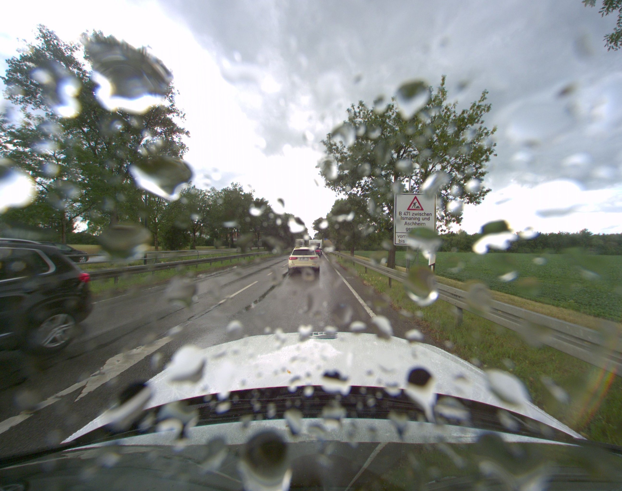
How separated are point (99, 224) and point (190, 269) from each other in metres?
18.7

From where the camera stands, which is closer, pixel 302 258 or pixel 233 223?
pixel 302 258

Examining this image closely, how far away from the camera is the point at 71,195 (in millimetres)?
19920

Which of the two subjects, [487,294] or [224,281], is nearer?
[224,281]

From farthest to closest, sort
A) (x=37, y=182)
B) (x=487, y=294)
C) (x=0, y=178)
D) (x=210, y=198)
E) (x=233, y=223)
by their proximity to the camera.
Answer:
(x=210, y=198) > (x=233, y=223) > (x=37, y=182) > (x=0, y=178) > (x=487, y=294)

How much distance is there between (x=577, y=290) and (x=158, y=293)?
21.5 metres

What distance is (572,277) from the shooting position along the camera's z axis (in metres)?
19.8

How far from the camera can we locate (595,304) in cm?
1060

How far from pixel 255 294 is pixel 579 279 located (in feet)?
85.8

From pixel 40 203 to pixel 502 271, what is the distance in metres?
45.4

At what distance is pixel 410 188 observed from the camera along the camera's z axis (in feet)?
45.8

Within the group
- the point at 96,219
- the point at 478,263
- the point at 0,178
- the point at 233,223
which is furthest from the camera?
the point at 233,223

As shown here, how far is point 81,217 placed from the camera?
26.4m

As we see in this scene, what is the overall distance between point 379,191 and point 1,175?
92.8 ft

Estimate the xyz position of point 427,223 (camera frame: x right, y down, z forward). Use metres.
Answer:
(5.34, -0.99, 11.11)

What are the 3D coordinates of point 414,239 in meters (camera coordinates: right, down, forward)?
(4.76, -0.21, 11.13)

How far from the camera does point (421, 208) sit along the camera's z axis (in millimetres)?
11132

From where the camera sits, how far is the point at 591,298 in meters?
11.6

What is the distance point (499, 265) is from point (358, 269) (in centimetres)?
3007

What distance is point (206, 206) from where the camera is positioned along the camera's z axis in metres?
48.0

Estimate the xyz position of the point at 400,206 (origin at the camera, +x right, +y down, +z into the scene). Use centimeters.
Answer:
(408, -180, 1119)

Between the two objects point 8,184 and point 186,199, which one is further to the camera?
point 186,199

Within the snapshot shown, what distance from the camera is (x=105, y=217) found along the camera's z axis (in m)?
27.6
